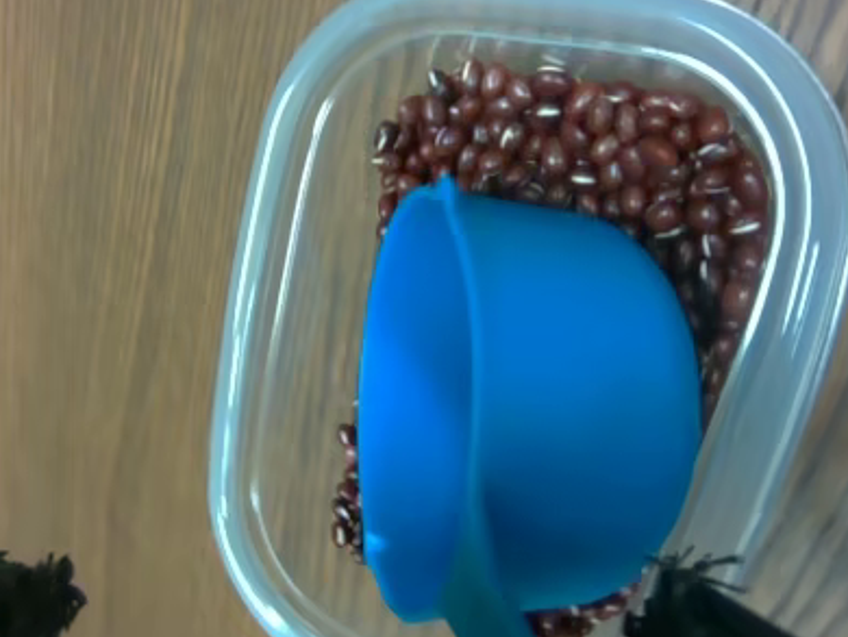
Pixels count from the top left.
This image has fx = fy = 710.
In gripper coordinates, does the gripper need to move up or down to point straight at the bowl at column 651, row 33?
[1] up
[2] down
1

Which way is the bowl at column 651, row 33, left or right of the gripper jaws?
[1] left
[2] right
2

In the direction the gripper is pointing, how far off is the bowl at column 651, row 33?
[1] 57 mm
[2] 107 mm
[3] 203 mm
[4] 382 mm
1

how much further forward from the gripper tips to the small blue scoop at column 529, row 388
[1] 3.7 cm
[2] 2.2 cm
2

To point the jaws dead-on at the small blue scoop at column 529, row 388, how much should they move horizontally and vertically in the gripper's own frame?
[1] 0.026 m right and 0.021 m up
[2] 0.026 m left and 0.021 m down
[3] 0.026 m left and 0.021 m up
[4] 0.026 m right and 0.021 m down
1

